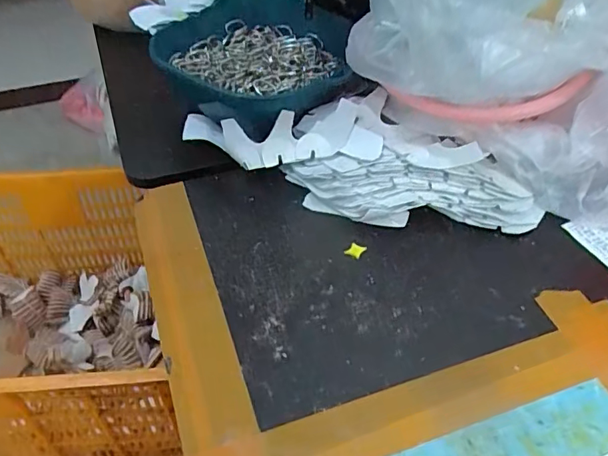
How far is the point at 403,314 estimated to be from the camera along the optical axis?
40.3 centimetres

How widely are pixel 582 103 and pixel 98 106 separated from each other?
1.545m

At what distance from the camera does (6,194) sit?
82.8 centimetres

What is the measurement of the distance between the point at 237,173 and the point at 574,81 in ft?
1.113

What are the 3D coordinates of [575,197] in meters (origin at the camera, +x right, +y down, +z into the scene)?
(0.257, -0.029, 0.470)

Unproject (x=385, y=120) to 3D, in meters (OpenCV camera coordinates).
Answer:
(0.086, -0.114, 0.515)

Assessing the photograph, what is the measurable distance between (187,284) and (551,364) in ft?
0.972

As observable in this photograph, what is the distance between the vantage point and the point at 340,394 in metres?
0.354

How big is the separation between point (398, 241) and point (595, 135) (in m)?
0.200

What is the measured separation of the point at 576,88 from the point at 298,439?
40.5 centimetres

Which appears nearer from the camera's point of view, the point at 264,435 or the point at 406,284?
the point at 264,435

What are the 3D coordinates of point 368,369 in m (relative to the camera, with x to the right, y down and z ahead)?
(0.048, 0.105, 0.367)

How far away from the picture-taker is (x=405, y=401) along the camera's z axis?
1.152 feet

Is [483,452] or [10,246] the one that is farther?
[10,246]

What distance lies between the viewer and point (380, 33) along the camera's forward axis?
44.6 cm

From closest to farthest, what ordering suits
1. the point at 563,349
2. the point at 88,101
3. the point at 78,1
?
the point at 563,349 → the point at 78,1 → the point at 88,101

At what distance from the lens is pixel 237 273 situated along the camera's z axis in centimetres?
42.6

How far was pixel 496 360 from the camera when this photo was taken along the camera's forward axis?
37.5 centimetres

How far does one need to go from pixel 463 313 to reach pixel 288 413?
0.542ft

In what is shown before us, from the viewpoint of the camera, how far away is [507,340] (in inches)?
15.24

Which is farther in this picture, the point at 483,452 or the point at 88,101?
the point at 88,101

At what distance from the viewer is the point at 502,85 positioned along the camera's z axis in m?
0.398

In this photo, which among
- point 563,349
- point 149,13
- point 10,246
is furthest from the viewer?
point 10,246
